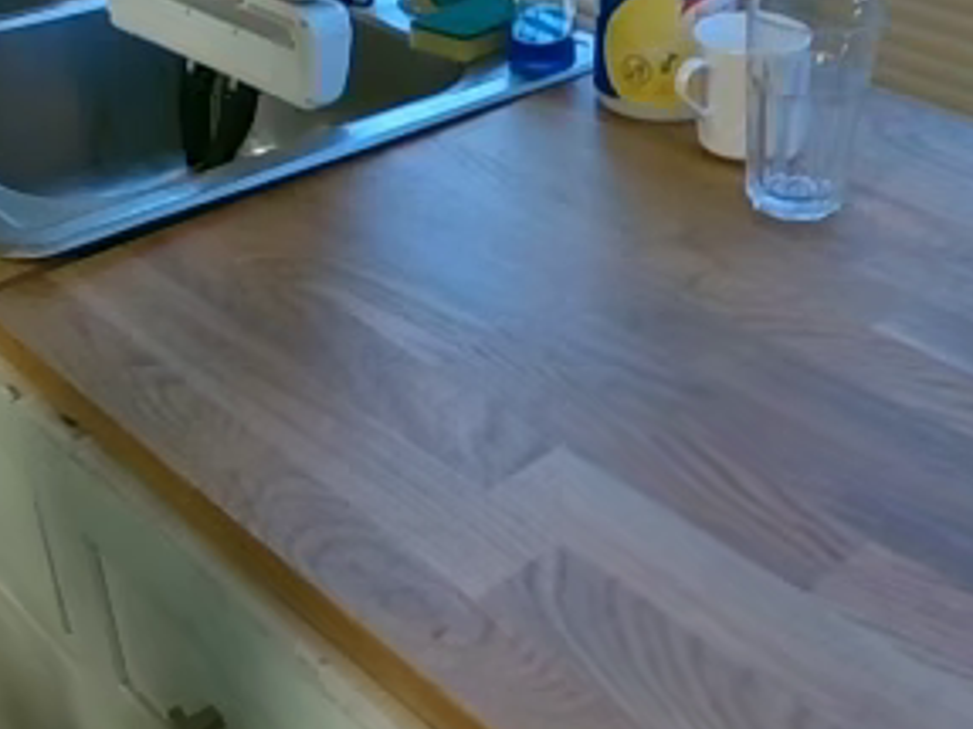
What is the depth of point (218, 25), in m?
0.96
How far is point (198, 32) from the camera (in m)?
0.98
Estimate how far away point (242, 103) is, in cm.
99.9
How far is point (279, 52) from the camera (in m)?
0.95
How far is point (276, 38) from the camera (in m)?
0.95
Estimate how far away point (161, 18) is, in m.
0.99
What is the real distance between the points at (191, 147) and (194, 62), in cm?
6.7
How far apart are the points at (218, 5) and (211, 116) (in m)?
0.09
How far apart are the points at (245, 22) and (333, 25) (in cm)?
6.9
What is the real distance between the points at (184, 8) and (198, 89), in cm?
6.1
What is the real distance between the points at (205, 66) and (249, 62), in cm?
5.0
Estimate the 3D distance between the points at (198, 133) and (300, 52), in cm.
13.1
